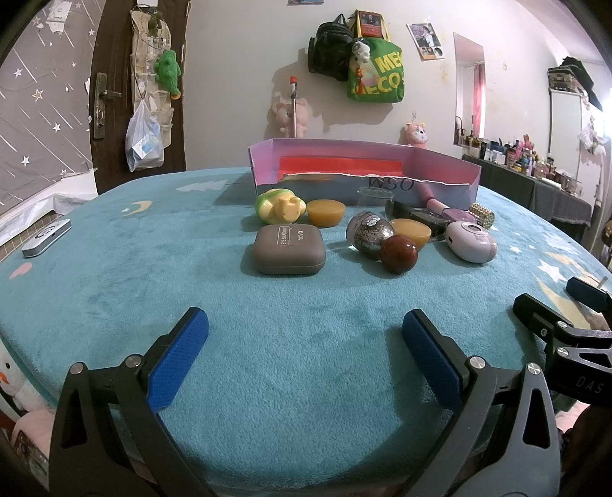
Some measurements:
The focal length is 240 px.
1. Could you estimate how far the surface at 444,98 is from the camera in m?
1.118 m
2. need distance the surface at 454,244 to the surface at 307,396
In m, please.
0.165 m
3. how far is it the surface at 441,111 to the surface at 369,167
In m, please.
1.256 m
4. Depth estimate for the surface at 147,244, please. In m, please.
0.186 m
